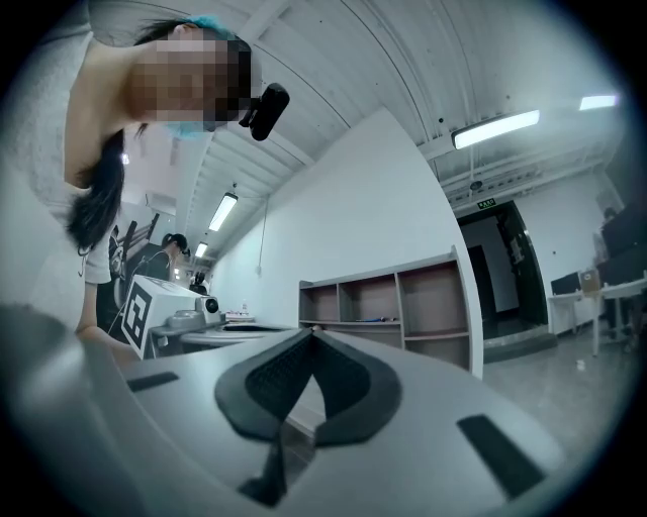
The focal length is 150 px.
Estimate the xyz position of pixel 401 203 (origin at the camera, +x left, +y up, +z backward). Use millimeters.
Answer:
(-475, 317, -823)

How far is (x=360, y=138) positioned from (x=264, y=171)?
1.37 meters

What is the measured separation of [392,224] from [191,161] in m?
2.30

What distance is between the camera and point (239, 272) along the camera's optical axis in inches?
94.01

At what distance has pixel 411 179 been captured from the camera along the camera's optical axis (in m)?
0.81

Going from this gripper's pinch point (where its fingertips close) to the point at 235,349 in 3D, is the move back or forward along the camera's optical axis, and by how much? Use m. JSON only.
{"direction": "back", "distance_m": 0.039}

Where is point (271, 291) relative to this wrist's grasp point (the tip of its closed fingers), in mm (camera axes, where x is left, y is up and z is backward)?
(528, -315, -1442)

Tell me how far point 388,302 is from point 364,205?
2.147ft

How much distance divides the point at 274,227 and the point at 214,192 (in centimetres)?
140.8

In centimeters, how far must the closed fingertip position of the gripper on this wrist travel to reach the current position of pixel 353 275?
77.2

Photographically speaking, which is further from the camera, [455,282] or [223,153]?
[223,153]

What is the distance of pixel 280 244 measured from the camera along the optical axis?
1.65 metres

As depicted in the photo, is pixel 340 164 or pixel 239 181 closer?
pixel 340 164

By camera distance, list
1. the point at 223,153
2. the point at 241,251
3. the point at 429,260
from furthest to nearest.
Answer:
the point at 241,251 > the point at 223,153 > the point at 429,260

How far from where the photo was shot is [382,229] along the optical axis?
0.87 metres

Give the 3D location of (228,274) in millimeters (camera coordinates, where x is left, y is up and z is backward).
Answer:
(1881, -357, -2803)

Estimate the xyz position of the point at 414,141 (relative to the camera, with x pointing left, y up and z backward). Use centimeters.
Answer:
(-114.6, 141.9, -144.9)

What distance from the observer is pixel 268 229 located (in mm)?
1981

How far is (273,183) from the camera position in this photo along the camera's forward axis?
2134mm

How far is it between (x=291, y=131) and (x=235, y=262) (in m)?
2.38

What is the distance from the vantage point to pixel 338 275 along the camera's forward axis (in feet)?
3.33

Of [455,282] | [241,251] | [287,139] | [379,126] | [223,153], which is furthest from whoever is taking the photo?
[241,251]

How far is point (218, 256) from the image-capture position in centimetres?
391.5

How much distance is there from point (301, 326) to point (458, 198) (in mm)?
3425

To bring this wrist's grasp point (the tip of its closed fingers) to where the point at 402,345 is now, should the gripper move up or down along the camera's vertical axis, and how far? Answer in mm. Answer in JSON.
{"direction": "down", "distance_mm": 299}

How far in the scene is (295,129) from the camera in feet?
4.60
